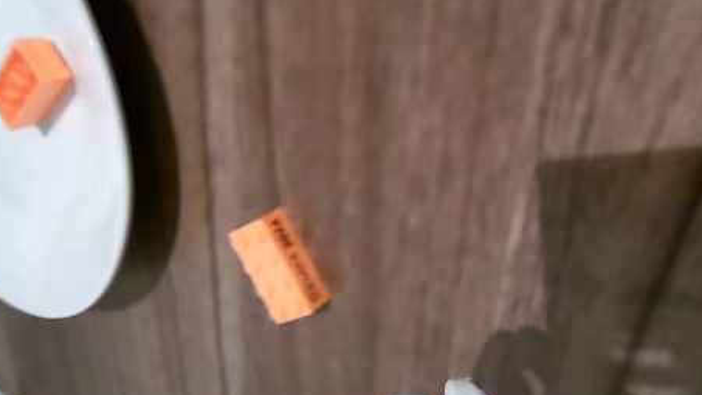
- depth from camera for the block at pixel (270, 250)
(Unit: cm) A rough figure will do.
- ~17 centimetres
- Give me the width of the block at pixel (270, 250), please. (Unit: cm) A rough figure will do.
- ~2 centimetres
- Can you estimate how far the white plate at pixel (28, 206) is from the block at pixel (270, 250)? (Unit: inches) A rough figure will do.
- ~6 inches
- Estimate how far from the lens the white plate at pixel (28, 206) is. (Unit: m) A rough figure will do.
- ~0.25 metres
